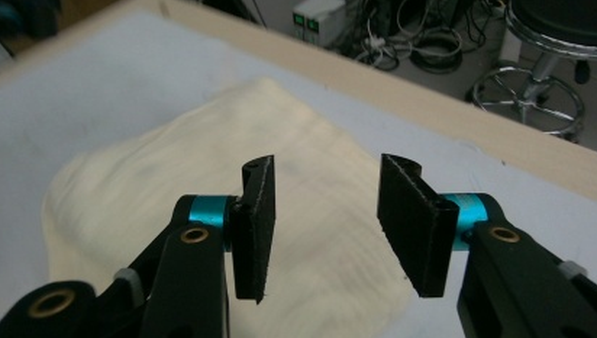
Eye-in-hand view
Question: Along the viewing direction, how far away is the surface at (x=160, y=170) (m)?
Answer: Maybe 0.311 metres.

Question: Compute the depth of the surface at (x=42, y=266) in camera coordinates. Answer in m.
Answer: Approximately 0.265 metres.

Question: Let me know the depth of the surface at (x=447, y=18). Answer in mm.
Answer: 1457 millimetres.

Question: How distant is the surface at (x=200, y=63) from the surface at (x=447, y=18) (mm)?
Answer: Just about 1440 millimetres.

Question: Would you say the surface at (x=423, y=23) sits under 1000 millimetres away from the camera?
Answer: No

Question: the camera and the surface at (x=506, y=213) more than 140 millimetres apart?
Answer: Yes

